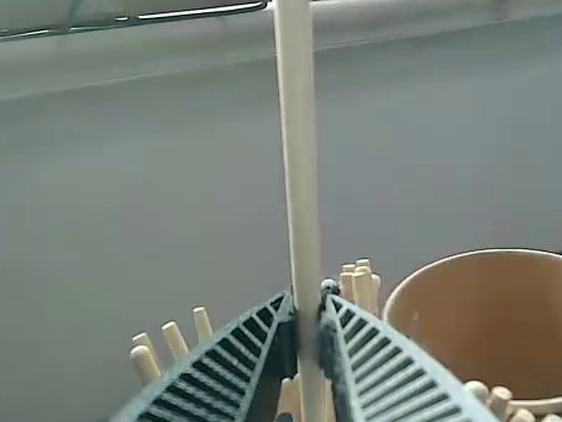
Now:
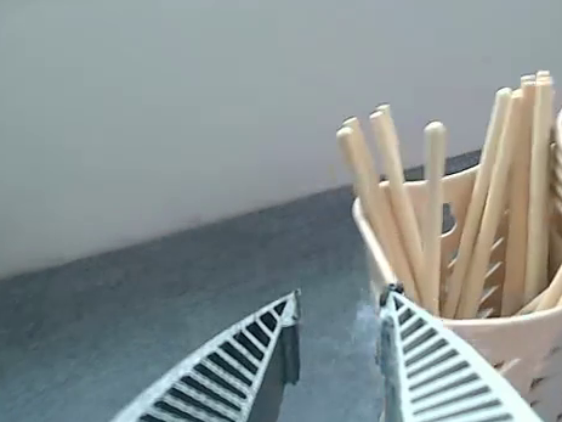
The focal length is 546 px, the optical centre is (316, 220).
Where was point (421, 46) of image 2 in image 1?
[286, 239]
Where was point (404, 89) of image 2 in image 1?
[275, 280]
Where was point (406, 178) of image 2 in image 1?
hidden
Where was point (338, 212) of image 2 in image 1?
hidden
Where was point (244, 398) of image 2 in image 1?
on the gripper
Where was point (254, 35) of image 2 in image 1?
[106, 238]
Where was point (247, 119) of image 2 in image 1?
[101, 324]
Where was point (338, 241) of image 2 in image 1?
out of view
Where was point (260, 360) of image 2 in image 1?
on the gripper
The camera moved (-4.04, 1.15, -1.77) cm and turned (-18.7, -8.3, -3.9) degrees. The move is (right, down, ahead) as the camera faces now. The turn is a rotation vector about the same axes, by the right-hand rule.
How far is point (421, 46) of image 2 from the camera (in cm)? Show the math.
Same point in image 1: (286, 239)
Lens distortion: small
With the camera's turn undone = (286, 239) rotated by (18.7, 8.3, 3.9) degrees = (371, 56)
Shift in x = 371 - 421 = -50 px
Pixels from centre = 371 - 316 = 55 px
Depth = (focal length × move right - pixels from centre × move ahead) / shift = (546 × (-4.04) - 55 × (-1.77)) / (-50) = (-2205.84 - (-97.35)) / (-50) = -2108.49 / (-50) = 42.2 cm
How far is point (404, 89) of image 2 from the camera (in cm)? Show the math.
Same point in image 1: (275, 280)
Lens distortion: small
With the camera's turn undone = (275, 280) rotated by (18.7, 8.3, 3.9) degrees = (357, 99)
Shift in x = 357 - 404 = -47 px
Pixels from centre = 357 - 316 = 41 px
Depth = (focal length × move right - pixels from centre × move ahead) / shift = (546 × (-4.04) - 41 × (-1.77)) / (-47) = (-2205.84 - (-72.57)) / (-47) = -2133.27 / (-47) = 45.4 cm
